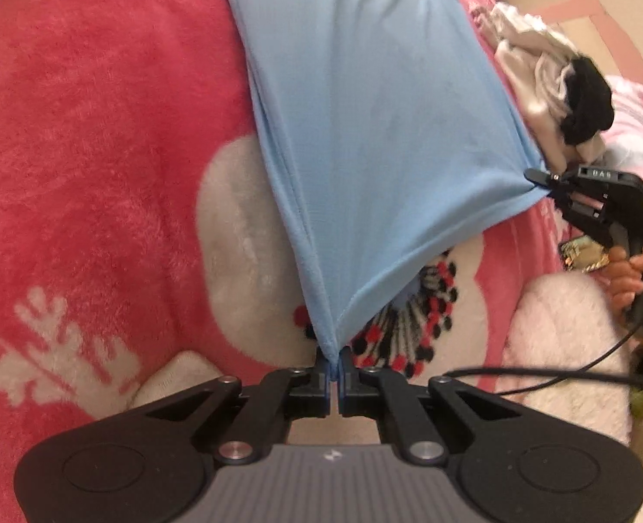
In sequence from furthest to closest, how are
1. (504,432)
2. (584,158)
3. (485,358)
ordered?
(584,158) > (485,358) > (504,432)

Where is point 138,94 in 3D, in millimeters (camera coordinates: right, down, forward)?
(-82, -76, 115)

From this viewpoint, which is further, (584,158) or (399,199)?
(584,158)

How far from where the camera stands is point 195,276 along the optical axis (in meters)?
0.135

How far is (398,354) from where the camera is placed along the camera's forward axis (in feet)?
0.623

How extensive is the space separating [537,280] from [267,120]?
338 mm

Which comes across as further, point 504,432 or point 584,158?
point 584,158

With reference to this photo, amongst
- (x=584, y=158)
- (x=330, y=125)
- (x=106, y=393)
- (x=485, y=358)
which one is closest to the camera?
(x=106, y=393)

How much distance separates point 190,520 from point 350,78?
0.234m

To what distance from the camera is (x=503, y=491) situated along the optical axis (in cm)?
4.0

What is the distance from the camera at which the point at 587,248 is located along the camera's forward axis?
0.465 m

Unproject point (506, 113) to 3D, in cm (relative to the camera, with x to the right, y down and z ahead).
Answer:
(25.2, -20.8, 36.1)

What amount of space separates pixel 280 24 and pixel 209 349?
189 mm

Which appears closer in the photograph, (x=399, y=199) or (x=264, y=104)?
(x=264, y=104)

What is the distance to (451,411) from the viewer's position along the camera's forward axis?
2.81 inches

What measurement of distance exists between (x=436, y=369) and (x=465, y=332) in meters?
0.046

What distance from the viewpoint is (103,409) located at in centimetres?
10.4

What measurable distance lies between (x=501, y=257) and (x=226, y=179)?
0.863 feet

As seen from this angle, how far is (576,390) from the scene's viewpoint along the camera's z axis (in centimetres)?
21.7

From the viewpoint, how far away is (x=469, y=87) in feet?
0.990

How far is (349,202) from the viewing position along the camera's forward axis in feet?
0.595

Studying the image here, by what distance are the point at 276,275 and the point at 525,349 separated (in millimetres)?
255

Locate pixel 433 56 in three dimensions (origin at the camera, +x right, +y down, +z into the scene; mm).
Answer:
(111, -210, 268)
